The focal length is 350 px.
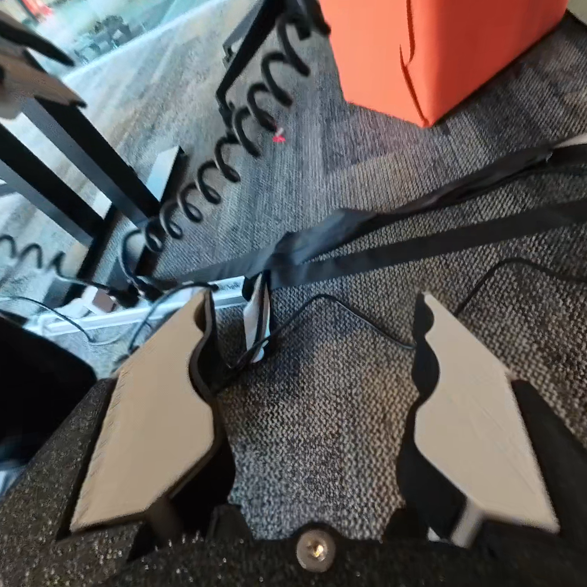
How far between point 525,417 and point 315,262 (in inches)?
21.96

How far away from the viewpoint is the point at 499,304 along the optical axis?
443mm

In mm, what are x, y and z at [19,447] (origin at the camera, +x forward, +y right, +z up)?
(428, -331, -190)

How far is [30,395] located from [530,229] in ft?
2.318

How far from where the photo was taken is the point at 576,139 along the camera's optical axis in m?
0.544

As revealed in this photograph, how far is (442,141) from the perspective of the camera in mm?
690

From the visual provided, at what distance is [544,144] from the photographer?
56.4 centimetres

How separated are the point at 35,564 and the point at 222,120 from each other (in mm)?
1264

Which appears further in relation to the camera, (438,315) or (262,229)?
(262,229)

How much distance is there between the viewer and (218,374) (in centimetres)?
55.0

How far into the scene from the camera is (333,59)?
1.126 metres

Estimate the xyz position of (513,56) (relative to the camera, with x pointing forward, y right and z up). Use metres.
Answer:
(0.732, 0.452, 0.476)

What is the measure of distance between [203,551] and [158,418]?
3.4 centimetres

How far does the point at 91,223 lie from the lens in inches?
38.26

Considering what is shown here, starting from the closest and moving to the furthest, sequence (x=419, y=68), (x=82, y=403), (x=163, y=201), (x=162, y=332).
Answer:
1. (x=82, y=403)
2. (x=162, y=332)
3. (x=419, y=68)
4. (x=163, y=201)

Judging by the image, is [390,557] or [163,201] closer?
[390,557]

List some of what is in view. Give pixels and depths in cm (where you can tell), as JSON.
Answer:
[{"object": "thin black wire", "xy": [323, 296]}, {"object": "orange bag", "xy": [453, 18], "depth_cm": 59.3}, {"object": "black desk leg", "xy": [82, 147], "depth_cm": 76.7}, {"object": "power strip", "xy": [90, 318], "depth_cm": 73.0}]

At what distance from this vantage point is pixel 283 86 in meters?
1.152
